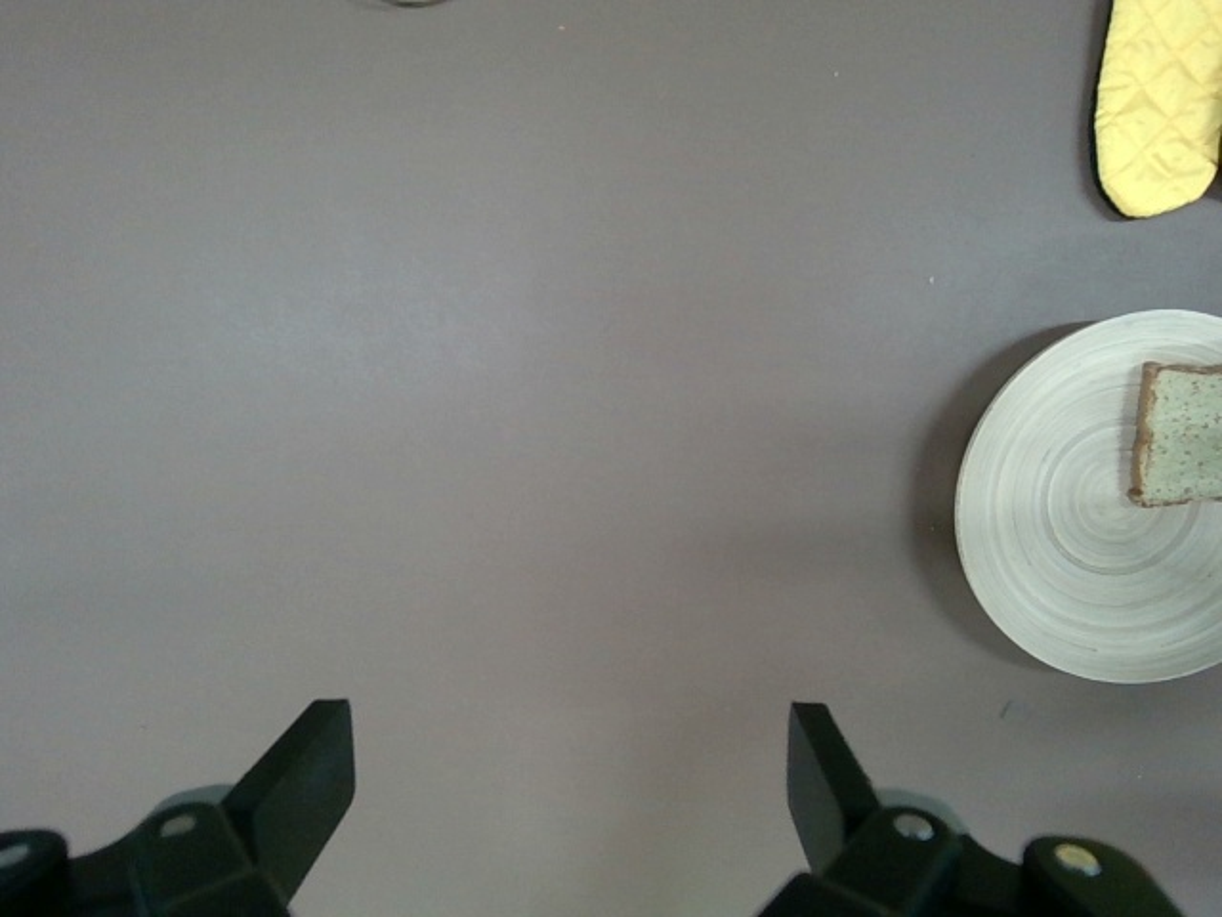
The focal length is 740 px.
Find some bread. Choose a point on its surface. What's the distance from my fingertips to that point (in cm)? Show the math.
Where the fingertips would meet: pixel (570, 746), depth ≈ 16.4 cm
Bread: pixel (1184, 436), depth ≈ 57.3 cm
Forward = object depth - fingertip depth = 57.3 - 16.4 = 40.9 cm
Right of the fingertips ≈ 45.4 cm
Down from the fingertips ≈ -8.6 cm
Distance = √(forward² + right² + down²) = √(40.9² + 45.4² + (-8.6)²) = 61.7 cm
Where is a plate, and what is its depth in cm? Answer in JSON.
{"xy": [1072, 554], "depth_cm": 60.8}
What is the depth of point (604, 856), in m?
0.665
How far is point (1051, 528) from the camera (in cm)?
60.5
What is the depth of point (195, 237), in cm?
59.7
